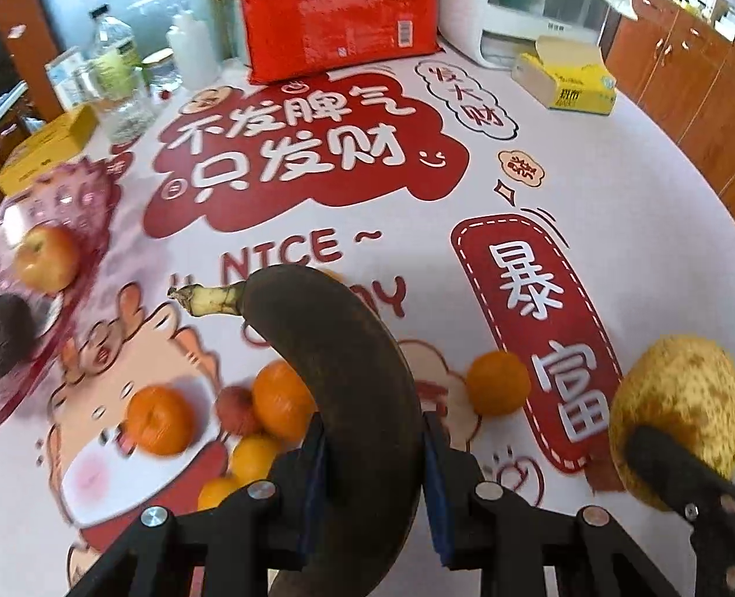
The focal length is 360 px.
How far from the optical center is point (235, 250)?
267 mm

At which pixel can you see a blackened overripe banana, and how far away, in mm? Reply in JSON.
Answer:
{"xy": [334, 381], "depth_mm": 108}

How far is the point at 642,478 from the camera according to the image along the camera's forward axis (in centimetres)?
8.4

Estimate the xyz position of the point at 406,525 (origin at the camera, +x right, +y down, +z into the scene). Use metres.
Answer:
(0.012, 0.067, 0.091)

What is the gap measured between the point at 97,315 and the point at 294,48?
0.385m

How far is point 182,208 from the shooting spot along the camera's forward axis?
29.5 centimetres

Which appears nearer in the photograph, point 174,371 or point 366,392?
point 366,392

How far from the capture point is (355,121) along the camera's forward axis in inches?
14.06

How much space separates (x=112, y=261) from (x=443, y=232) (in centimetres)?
29.3

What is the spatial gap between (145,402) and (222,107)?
1.253ft

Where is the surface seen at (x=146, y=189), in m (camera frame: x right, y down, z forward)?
(-0.230, -0.121, 0.314)

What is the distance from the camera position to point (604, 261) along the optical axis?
26.9cm

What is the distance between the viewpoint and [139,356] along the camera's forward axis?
0.729 ft

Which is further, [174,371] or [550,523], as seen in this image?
[174,371]

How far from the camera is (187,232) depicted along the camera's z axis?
0.279 metres

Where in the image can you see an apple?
[47,264]

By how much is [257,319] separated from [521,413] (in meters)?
0.173

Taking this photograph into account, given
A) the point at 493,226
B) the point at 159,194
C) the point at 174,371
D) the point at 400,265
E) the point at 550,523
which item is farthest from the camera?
the point at 159,194

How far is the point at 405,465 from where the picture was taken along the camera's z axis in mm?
94
